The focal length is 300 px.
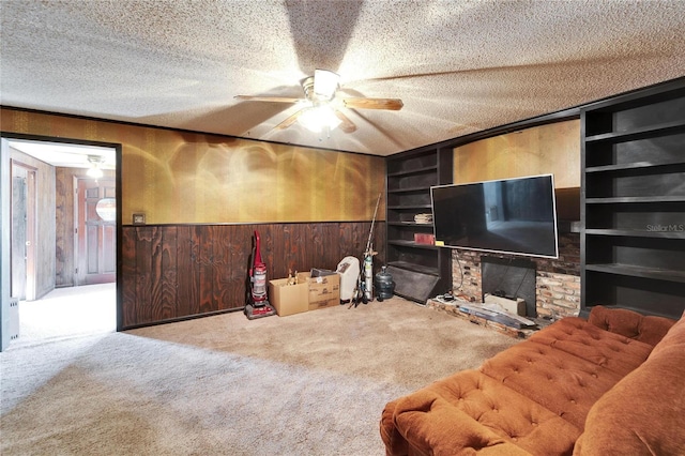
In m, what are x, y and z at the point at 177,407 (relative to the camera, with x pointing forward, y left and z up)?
(1.98, 1.10, -1.19)

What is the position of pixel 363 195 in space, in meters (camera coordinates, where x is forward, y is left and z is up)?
(5.13, -0.36, 0.56)

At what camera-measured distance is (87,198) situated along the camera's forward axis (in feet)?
18.9

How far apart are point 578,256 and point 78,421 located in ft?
14.2

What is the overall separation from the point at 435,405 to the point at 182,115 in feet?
11.1

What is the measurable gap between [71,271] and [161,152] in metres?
4.00

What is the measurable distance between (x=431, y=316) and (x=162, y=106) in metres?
3.74

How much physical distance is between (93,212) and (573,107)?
772 cm

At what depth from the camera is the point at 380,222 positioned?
5.31 m

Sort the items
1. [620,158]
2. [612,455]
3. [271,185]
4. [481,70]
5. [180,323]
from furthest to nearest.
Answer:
[271,185]
[180,323]
[620,158]
[481,70]
[612,455]

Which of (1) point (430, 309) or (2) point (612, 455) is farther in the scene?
(1) point (430, 309)

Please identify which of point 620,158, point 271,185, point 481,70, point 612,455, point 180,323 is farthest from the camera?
point 271,185

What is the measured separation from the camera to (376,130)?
367 cm

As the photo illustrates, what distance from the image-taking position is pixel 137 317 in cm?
343

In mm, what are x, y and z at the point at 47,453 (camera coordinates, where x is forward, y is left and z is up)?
(1609, 1589, -1214)

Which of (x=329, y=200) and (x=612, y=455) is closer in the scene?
(x=612, y=455)

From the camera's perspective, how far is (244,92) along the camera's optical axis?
253cm

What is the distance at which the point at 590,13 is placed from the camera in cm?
155

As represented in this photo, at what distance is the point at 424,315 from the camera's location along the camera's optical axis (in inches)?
148

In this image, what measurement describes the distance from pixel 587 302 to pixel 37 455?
413cm

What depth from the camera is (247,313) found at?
149 inches

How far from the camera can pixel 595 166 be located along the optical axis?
2.83 m

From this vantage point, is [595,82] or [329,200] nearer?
[595,82]
